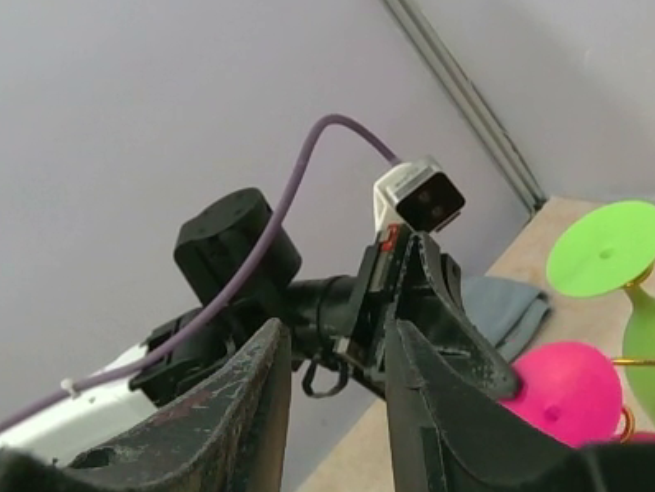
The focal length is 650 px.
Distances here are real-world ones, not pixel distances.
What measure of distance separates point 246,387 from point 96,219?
31.14 inches

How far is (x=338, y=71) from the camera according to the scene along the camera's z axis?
0.931 meters

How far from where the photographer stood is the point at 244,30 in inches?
34.17

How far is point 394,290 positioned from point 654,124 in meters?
0.556

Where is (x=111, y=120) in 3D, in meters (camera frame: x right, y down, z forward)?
(-0.272, -0.158, 0.823)

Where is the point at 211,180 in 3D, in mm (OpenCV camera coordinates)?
(-157, -90, 886)

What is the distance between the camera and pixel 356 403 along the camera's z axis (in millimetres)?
1005

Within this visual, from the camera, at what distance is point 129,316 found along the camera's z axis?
34.42 inches

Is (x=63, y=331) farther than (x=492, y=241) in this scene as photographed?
No

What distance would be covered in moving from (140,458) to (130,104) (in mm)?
815

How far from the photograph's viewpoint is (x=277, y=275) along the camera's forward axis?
0.424 meters

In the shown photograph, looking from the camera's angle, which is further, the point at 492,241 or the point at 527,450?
the point at 492,241

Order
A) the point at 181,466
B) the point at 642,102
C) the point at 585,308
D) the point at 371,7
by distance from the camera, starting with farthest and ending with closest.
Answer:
the point at 371,7
the point at 585,308
the point at 642,102
the point at 181,466

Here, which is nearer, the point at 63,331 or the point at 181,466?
the point at 181,466

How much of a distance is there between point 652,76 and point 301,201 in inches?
19.10

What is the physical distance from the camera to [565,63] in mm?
808

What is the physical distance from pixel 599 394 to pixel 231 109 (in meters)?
0.689

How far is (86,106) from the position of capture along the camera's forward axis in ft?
2.656

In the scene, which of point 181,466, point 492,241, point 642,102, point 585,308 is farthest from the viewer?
point 492,241

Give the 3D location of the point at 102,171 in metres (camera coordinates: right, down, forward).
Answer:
(-0.284, -0.094, 0.830)

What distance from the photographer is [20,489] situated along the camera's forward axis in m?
0.034

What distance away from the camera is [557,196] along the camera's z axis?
1055 millimetres

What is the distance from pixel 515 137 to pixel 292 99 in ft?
1.220
